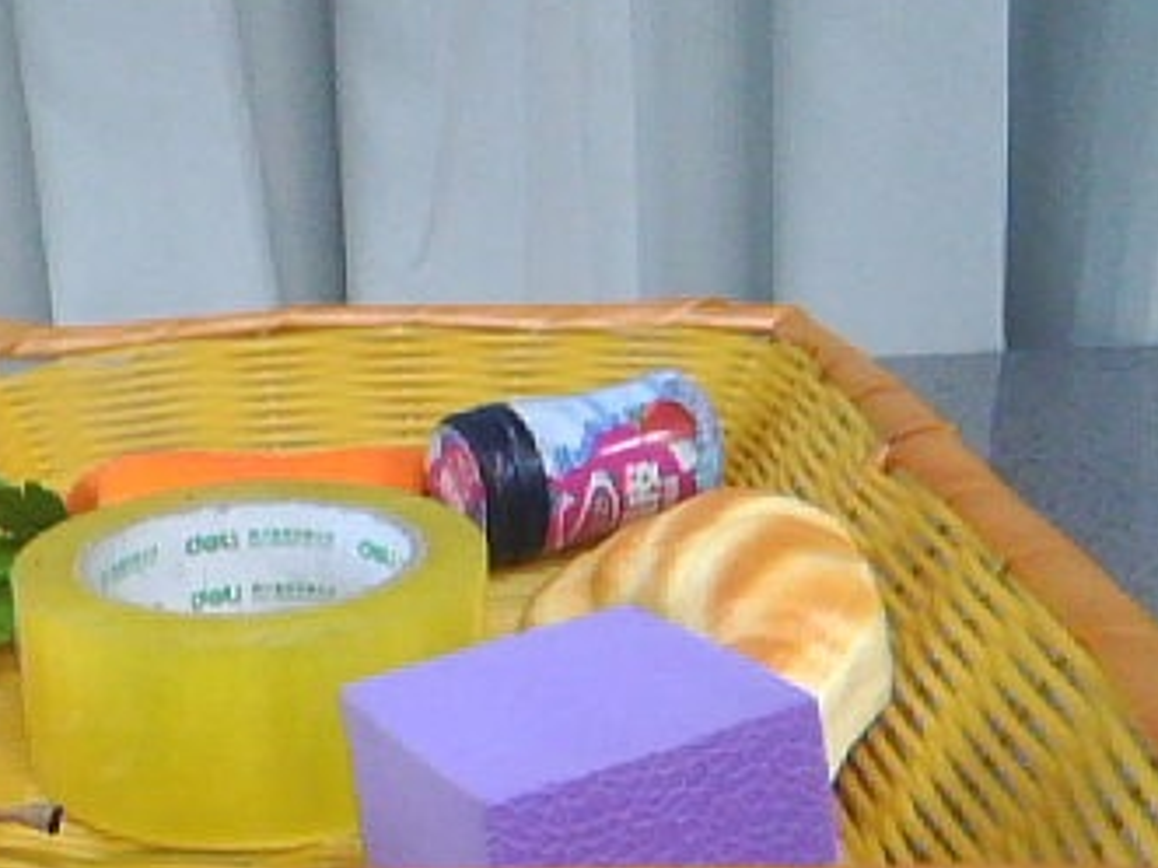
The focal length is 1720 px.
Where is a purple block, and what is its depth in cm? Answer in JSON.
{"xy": [599, 740], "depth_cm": 26.0}
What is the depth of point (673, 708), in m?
0.268
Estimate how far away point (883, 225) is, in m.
0.704
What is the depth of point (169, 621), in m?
0.359
